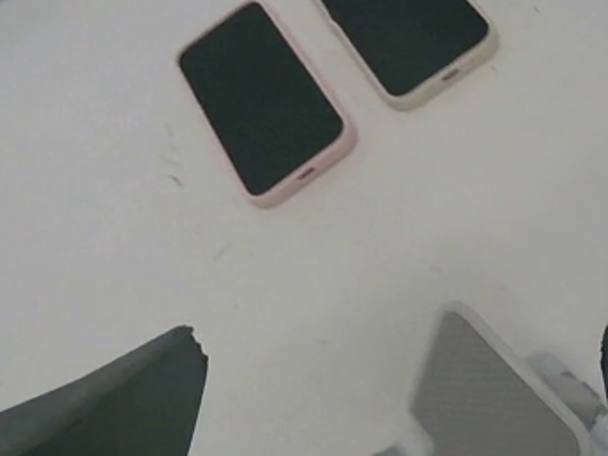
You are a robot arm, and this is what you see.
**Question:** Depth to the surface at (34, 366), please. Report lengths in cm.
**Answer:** 44.0 centimetres

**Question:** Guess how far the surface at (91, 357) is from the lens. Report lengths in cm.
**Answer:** 42.5 centimetres

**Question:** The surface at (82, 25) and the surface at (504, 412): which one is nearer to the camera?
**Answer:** the surface at (504, 412)

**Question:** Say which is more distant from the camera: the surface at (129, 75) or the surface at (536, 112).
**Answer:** the surface at (129, 75)

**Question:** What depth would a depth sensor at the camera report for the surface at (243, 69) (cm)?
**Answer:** 46.0 centimetres

